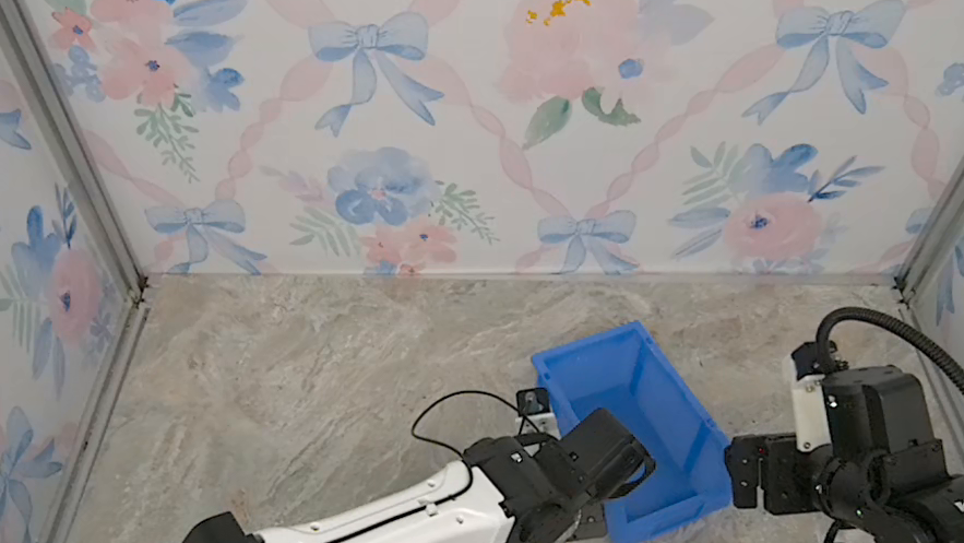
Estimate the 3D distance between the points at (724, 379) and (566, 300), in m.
0.254
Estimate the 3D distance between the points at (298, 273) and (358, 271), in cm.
9.0
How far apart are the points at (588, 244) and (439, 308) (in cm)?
24.3
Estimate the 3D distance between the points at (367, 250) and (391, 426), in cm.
30.2
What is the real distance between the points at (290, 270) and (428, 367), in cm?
29.0
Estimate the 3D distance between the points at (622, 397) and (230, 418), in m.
0.519
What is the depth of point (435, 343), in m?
1.153
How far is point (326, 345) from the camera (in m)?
1.151
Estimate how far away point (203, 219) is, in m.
1.179
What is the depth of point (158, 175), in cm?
111.6
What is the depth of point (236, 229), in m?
1.194
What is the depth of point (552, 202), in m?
1.161
